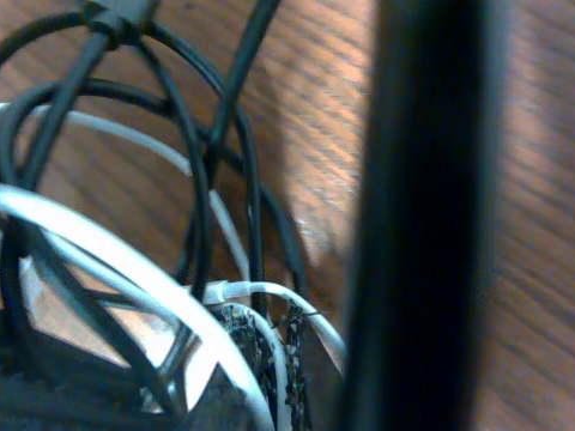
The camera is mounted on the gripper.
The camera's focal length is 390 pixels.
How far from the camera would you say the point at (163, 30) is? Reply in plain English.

I'd say 135 millimetres.

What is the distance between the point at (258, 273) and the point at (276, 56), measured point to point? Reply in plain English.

approx 72 millimetres

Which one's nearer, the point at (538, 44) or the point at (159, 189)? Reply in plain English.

Pretty sure it's the point at (538, 44).

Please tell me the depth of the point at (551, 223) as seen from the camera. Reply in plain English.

Its depth is about 110 millimetres.

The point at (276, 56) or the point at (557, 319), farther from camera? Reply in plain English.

That's the point at (276, 56).

